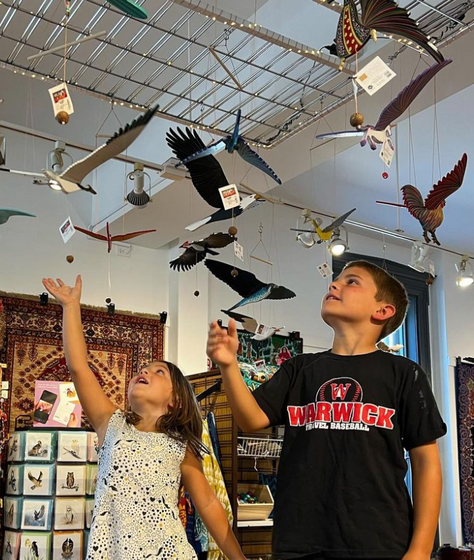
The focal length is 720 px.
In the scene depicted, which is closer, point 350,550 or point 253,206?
point 350,550

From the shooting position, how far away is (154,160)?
4.52 m

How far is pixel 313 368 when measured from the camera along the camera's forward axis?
6.30 feet

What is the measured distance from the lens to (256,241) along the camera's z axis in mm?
5991

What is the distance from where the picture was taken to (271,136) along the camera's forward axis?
13.4ft

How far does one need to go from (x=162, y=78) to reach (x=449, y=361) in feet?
14.5

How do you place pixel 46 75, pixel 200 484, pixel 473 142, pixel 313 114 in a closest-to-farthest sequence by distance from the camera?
1. pixel 200 484
2. pixel 46 75
3. pixel 313 114
4. pixel 473 142

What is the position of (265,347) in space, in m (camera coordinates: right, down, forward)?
(0.22, 0.54, 5.71)

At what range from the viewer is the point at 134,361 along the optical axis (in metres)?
5.23

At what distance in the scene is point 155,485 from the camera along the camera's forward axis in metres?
2.24

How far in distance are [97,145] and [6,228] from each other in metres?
0.95

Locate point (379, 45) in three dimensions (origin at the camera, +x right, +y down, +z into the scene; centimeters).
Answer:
(64, -105, 335)

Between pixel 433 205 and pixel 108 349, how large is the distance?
9.44ft

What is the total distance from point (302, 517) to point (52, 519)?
2706mm

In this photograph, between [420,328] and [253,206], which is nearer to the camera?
[253,206]

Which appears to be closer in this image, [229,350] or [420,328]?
[229,350]

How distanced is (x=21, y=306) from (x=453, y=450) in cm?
438

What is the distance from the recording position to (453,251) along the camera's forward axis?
286 inches

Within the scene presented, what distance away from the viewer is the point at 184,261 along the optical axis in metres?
3.55

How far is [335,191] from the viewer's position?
584cm

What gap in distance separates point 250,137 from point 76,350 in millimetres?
2194

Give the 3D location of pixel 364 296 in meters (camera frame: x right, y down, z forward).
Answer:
(0.35, 0.05, 1.97)

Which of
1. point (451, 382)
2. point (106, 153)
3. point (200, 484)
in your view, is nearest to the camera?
point (106, 153)
